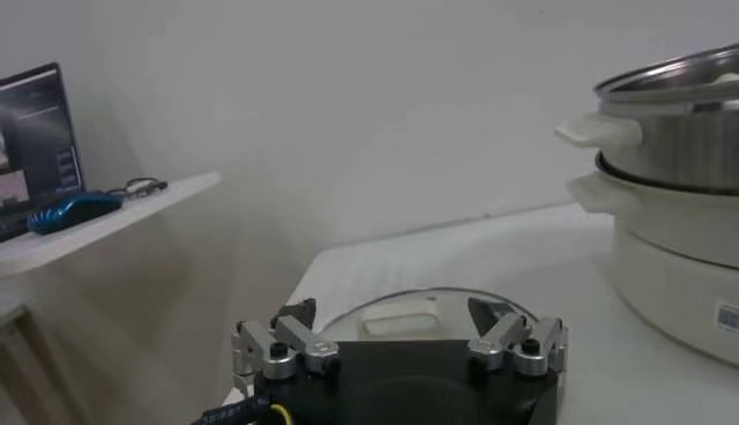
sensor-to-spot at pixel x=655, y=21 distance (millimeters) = 575
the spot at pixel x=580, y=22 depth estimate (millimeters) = 590
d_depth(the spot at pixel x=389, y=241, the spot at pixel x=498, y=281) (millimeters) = 221
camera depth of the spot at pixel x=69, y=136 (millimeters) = 679
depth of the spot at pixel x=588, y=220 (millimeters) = 596
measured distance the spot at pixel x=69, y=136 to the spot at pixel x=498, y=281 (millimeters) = 771
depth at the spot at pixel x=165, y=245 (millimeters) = 840
